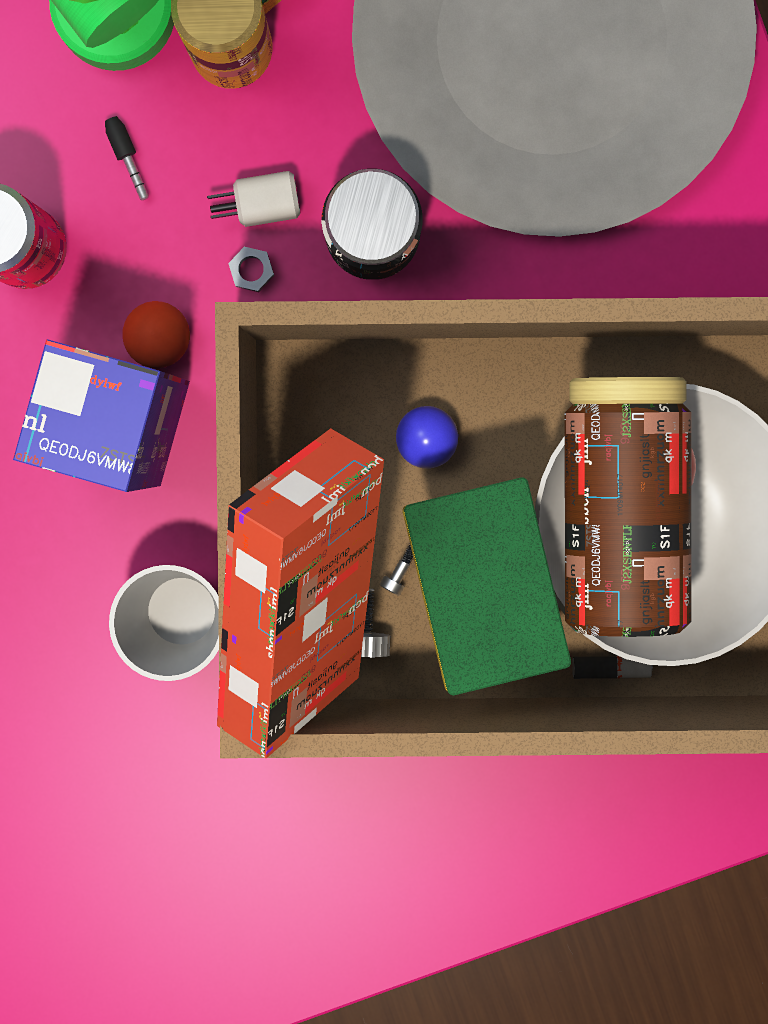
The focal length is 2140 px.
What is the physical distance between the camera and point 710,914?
2223 mm

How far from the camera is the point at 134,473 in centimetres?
121.6

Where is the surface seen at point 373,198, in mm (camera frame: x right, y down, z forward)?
(-6, -187, 1281)

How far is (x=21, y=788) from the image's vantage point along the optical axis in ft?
4.575

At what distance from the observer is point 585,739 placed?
1.223 meters

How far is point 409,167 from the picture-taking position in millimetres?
1360

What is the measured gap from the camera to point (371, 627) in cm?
138.9

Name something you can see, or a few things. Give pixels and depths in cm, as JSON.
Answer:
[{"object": "cup", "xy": [165, 623], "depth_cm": 138.7}]

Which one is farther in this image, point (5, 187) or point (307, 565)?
point (5, 187)

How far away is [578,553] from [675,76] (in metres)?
0.344

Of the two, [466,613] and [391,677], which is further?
[391,677]

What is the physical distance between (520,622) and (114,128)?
0.416m

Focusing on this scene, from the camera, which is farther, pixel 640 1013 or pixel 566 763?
pixel 640 1013

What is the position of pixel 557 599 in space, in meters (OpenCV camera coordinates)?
(0.104, 0.052, 1.282)

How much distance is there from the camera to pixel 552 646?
125.1 centimetres

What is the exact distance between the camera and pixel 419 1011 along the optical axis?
2.225 metres

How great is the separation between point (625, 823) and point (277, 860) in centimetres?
22.8

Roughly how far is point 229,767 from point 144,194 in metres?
0.374
